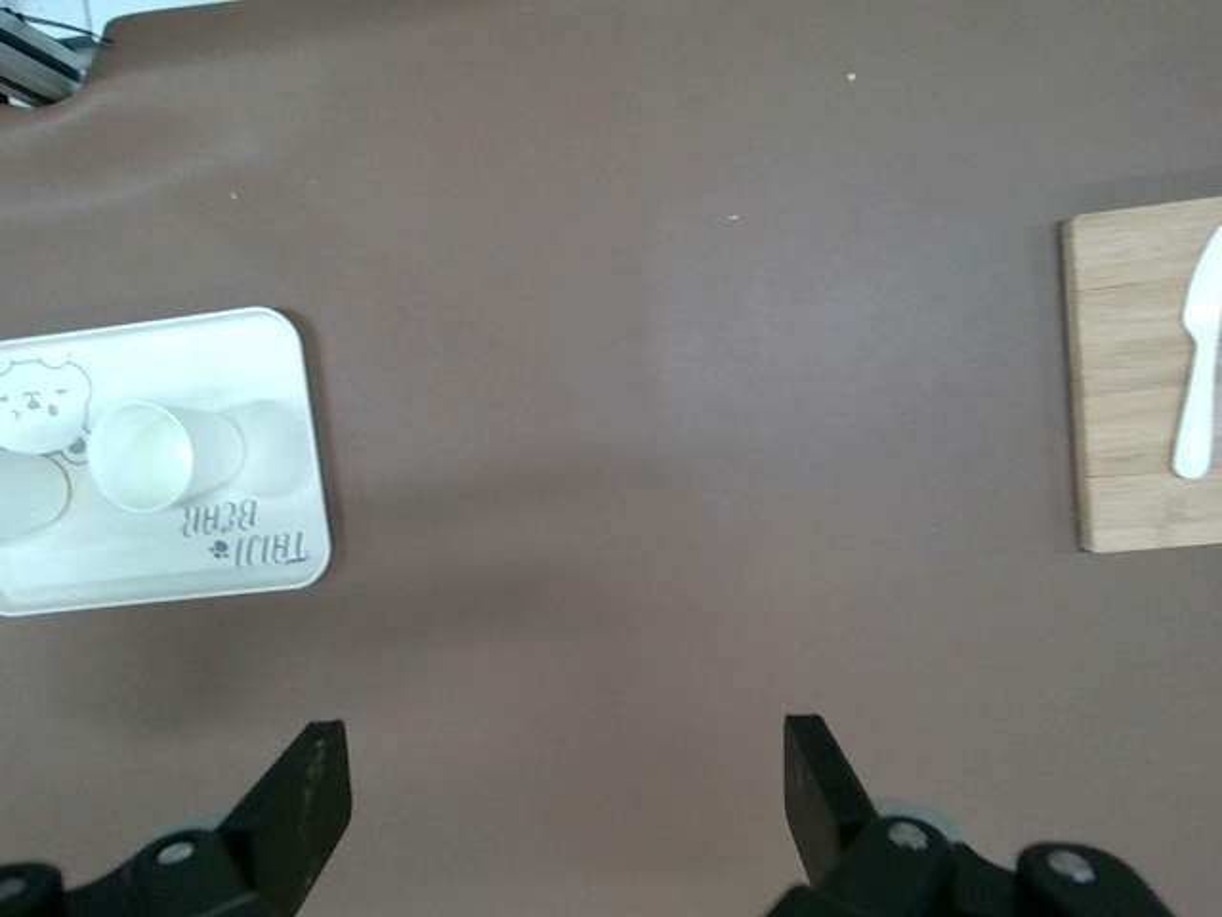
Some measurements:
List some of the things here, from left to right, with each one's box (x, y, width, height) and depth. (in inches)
- white tray: [0, 308, 330, 307]; 23.0 in
- white cup: [0, 451, 69, 90]; 23.5 in
- white cup: [88, 401, 156, 111]; 21.5 in
- wooden cutting board: [1062, 197, 160, 355]; 19.9 in

